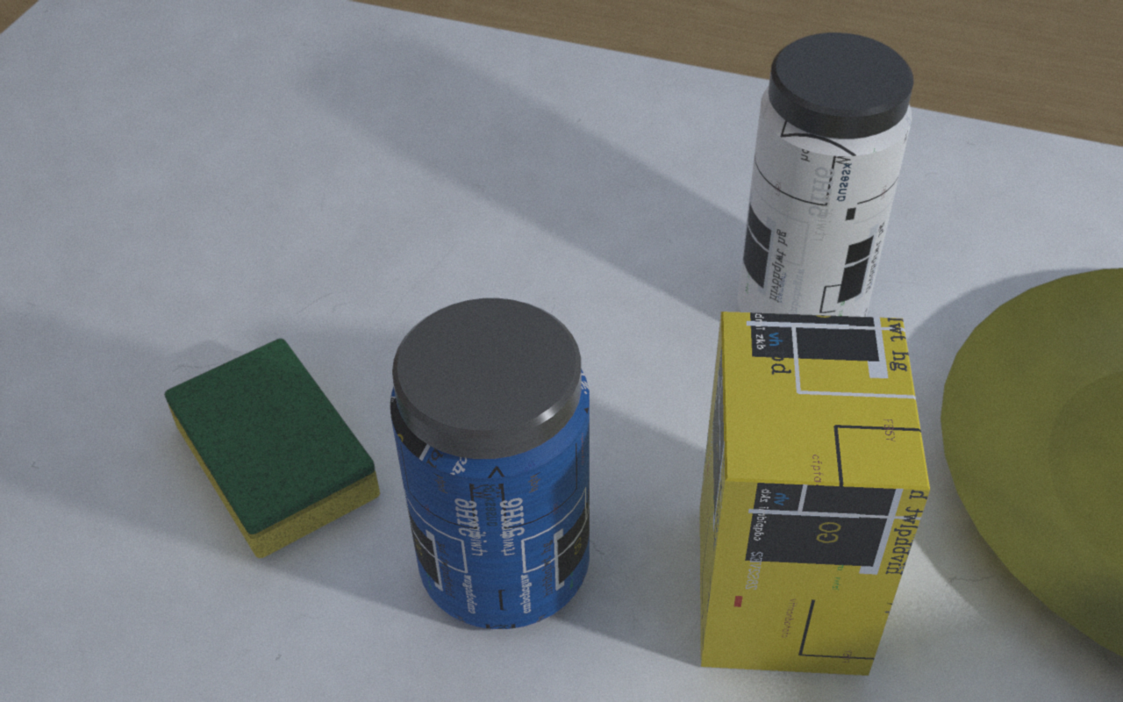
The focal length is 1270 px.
Relative to the spot at pixel <421, 427>, the spot at pixel <293, 469> is further back by 109 mm.
In camera coordinates, the sponge at <273, 447> has a depth of 547 mm.
In camera coordinates, the box at <807, 490> has a depth of 410 mm.
From the spot at pixel <732, 644> to the jar at <824, 175> it is 195 mm.
The depth of the jar at <824, 175> is 529 mm.
The spot at pixel <732, 644> has a depth from the camera of 485 mm.
The camera is separated from the spot at pixel <244, 562> by 537 mm.
